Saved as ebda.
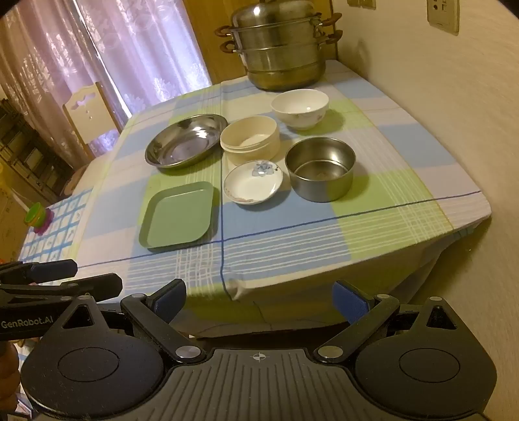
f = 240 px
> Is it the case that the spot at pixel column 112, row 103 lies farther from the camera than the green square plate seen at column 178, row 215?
yes
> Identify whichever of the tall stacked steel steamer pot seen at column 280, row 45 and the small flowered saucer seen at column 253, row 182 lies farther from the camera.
the tall stacked steel steamer pot
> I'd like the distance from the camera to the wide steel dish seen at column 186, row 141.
~58.2cm
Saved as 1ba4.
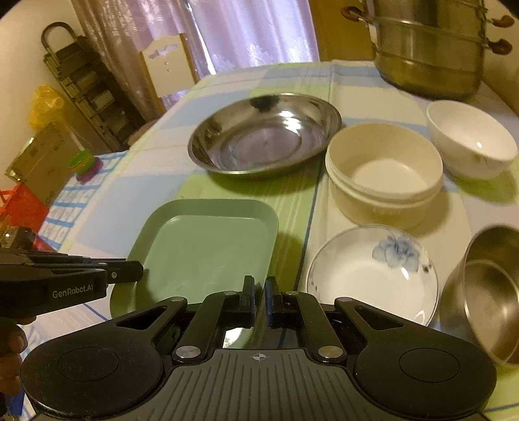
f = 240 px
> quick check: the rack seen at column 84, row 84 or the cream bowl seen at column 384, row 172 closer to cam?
the cream bowl
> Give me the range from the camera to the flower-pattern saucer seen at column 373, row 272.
~18.3cm
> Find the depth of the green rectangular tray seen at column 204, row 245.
~19.3cm
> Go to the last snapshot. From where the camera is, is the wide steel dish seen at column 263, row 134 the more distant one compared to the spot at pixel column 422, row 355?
yes
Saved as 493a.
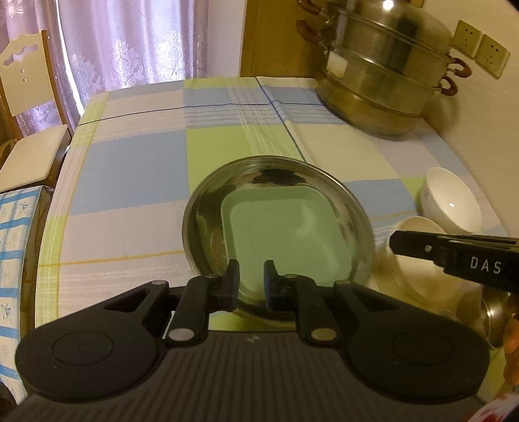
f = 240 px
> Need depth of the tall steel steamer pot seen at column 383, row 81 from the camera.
~34.2cm
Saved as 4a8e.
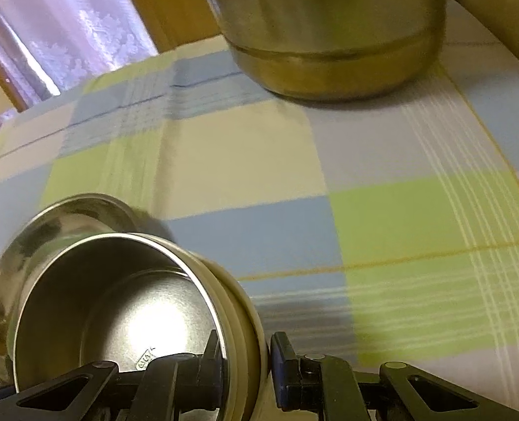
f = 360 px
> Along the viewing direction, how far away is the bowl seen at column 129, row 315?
~16.5cm
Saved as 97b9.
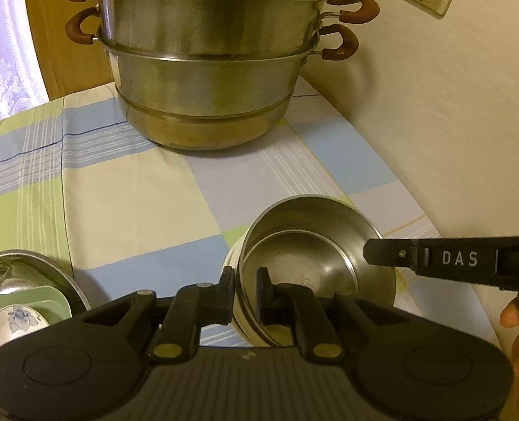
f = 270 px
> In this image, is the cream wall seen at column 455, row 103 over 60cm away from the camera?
no
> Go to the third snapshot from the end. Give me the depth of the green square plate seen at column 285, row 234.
~28.8cm
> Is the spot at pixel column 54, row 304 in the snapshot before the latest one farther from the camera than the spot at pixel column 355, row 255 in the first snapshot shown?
no
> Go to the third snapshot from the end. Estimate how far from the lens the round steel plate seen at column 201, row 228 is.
~25.1cm
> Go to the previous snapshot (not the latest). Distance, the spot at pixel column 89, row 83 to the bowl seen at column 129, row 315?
~56.0cm
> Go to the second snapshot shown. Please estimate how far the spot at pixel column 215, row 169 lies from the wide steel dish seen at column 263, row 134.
~12.0cm
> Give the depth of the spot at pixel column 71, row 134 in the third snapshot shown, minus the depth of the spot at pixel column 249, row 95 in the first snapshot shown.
26.4cm
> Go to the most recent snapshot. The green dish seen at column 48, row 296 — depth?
~20.5cm
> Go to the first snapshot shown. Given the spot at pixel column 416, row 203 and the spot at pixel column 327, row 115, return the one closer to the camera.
the spot at pixel column 416, row 203
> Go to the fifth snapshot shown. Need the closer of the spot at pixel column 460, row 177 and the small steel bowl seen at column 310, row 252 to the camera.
the small steel bowl seen at column 310, row 252
